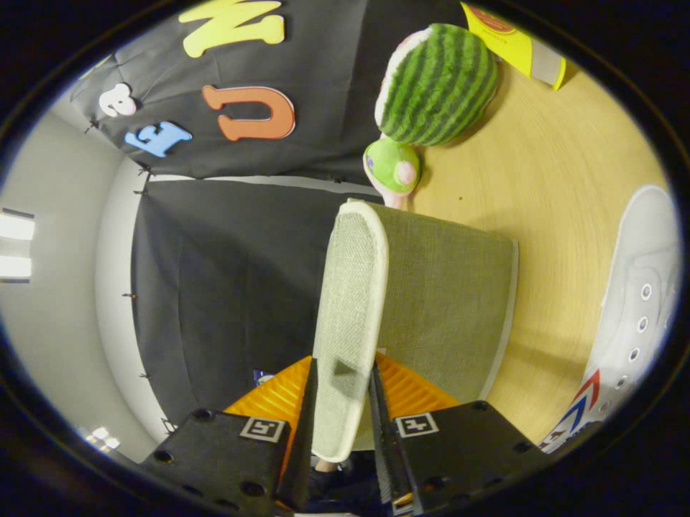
What depth would a depth sensor at the camera report for the spot at pixel <289, 110> in centimeters? Round it. Just the number.
52

Estimate the camera's range to the small green plush @ <391, 166>. Give it in centimeters. Round it. Just the number.
42

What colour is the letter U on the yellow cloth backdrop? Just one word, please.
Orange, though the backdrop is black.

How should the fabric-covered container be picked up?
Pinch its rim gently, then lift.

How much farther off is the spot at pixel <241, 100> than the storage box @ <447, 301> in centimeters? Round it. Just the number.
30

Which sits further from the lens, the spot at pixel <369, 133> or the spot at pixel <215, 192>?
spot at pixel <215, 192>

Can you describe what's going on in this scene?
A two-jawed gripper with orange ridged fingers is closing around the edge of a pale green fabric box on a light wood surface. Plush toys and a white shoe sit nearby. Black fabric hangs behind, with colourful letters attached to it.

